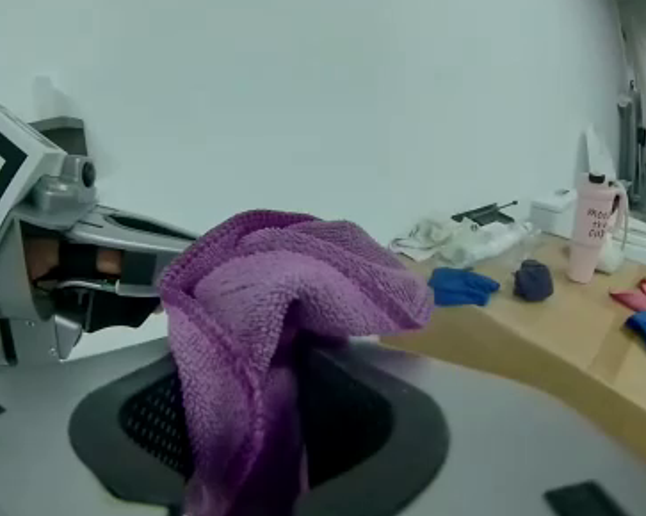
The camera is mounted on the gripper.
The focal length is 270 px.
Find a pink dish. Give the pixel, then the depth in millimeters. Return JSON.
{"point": null, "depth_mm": null}
Point to a purple cloth. Return JSON.
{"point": [269, 285]}
